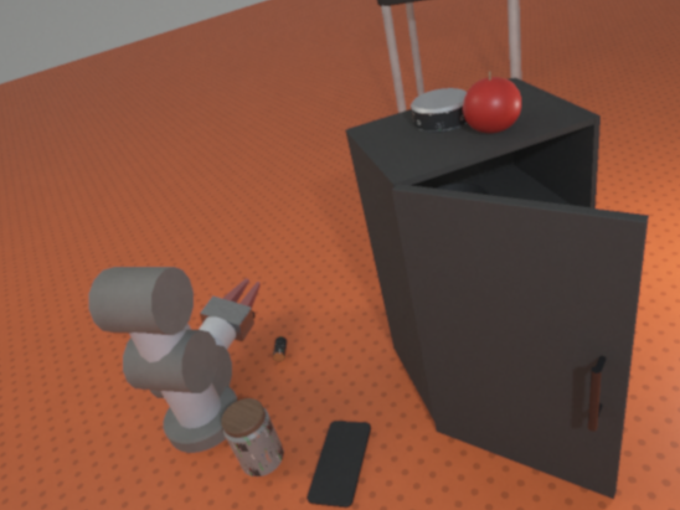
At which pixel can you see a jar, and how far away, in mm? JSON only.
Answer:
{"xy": [252, 437], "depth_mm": 892}

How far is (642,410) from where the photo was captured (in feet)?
2.914

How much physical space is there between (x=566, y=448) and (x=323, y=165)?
4.397ft

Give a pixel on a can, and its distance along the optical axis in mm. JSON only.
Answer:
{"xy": [439, 111], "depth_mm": 767}

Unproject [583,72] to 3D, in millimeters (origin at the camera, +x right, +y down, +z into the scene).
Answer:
(931, -696, 2117)

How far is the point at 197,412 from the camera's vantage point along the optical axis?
1.008 metres

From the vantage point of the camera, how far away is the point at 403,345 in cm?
100.1

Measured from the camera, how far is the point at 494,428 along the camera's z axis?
842 mm

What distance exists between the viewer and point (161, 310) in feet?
2.858

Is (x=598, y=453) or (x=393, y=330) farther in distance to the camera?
(x=393, y=330)

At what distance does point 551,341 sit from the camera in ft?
2.218

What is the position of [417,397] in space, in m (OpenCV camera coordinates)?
(0.141, 0.260, 1.012)

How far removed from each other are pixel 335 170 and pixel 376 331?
825mm

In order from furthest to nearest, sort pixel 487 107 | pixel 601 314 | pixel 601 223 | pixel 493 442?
pixel 493 442
pixel 487 107
pixel 601 314
pixel 601 223

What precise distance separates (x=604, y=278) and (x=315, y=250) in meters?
0.976

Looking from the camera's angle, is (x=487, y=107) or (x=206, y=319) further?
(x=206, y=319)

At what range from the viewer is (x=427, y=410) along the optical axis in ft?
3.230

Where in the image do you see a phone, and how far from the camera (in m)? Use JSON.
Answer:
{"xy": [339, 464], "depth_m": 0.923}

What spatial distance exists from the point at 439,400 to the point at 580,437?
0.708ft

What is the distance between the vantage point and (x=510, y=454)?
0.857 meters
